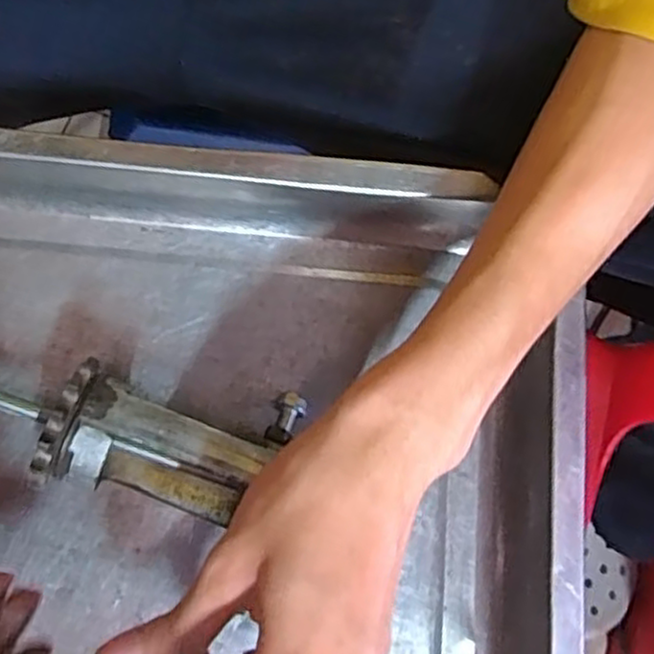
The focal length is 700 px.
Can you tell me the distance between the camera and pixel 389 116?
0.339 m

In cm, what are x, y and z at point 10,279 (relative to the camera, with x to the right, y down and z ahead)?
(-15.7, -2.4, 32.8)

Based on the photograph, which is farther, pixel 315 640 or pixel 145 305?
pixel 145 305

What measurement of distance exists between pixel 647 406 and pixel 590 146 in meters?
0.125

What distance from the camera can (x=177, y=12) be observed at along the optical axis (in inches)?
13.48

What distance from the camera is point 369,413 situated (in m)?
0.251

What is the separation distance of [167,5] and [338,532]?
269mm

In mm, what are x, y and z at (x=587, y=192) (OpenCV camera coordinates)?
(92, -51, 266)

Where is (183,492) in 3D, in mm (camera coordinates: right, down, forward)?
(-68, 74, 326)

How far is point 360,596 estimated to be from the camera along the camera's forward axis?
238 millimetres

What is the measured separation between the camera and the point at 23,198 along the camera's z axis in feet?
1.075

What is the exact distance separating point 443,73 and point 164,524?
25.6 cm

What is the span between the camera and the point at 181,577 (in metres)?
0.330

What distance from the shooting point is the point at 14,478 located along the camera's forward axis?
322 mm

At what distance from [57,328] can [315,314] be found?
0.414 ft

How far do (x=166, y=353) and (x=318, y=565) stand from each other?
0.466ft

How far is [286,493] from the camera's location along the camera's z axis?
0.800 ft

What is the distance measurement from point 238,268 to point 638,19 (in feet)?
0.649

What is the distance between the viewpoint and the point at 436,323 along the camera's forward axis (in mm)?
262
